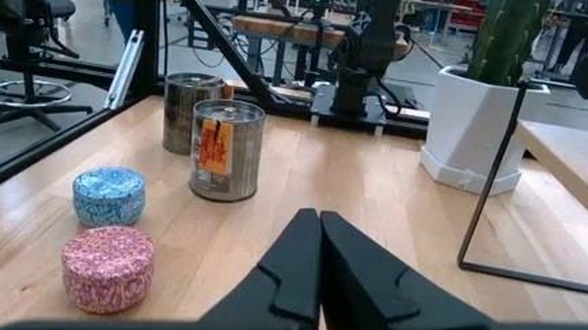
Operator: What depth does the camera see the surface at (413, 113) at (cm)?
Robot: Close to 80.4 centimetres.
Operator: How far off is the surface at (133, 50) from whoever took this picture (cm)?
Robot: The camera is 72.4 centimetres from the surface at (133, 50).
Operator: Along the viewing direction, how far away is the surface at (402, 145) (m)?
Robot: The depth is 0.704 metres.
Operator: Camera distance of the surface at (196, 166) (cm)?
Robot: Approximately 45.6 centimetres.
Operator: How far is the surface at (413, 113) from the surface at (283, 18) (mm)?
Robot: Looks like 1440 millimetres.
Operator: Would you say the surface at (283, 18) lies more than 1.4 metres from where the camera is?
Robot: Yes
